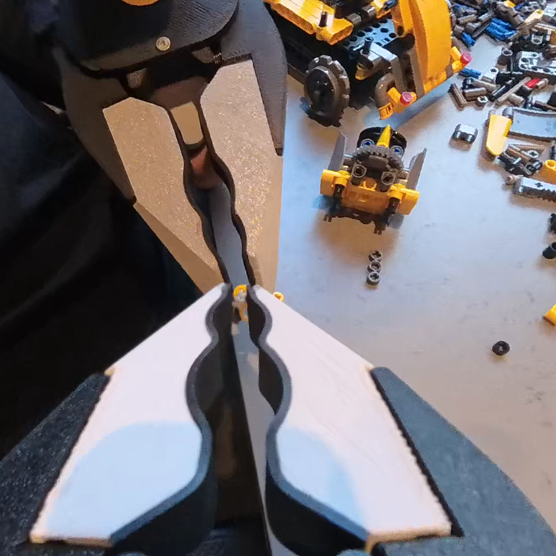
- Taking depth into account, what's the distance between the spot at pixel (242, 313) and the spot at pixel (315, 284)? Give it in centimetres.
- ~4.9 centimetres
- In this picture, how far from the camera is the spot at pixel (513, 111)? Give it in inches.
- Estimated at 13.5 inches.
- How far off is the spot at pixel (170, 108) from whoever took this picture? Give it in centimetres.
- Somewhere near 20.0 centimetres.
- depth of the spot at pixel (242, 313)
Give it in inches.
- The spot at pixel (242, 313) sits about 9.2 inches away.
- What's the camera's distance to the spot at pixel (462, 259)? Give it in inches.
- It's about 10.7 inches away.
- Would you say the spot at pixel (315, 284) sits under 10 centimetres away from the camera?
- no
